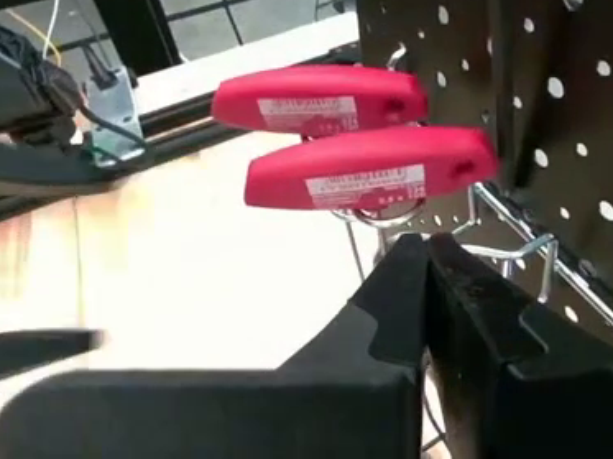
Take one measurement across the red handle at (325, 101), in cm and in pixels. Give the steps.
Physical span ≈ 7.5 cm
Opposite edges: (214, 101), (426, 101)
Span in pixels = 426 - 214 = 212 px
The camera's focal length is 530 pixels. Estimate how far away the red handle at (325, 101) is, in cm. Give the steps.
Depth = focal length * physical span / span in pixels = 530 * 7.5 / 212 = 18.8 cm
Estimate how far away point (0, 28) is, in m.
0.461
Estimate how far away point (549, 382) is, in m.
0.048
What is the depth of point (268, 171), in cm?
15.4
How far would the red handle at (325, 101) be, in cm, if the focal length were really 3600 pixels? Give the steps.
Depth = focal length * physical span / span in pixels = 3600 * 7.5 / 212 = 127.4 cm
